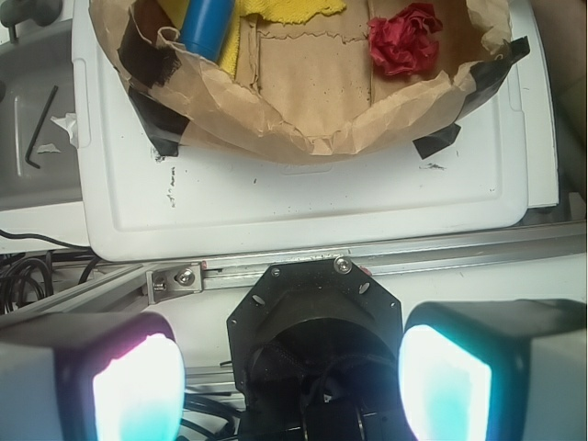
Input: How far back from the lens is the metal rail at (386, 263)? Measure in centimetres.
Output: 28 centimetres
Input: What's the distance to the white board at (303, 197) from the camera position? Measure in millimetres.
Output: 281 millimetres
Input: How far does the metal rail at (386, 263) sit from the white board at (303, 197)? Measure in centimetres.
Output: 10 centimetres
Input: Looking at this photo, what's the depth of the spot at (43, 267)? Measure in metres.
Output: 0.28 metres
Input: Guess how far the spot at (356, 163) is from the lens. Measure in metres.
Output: 0.28 metres
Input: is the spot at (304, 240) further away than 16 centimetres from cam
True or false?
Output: True
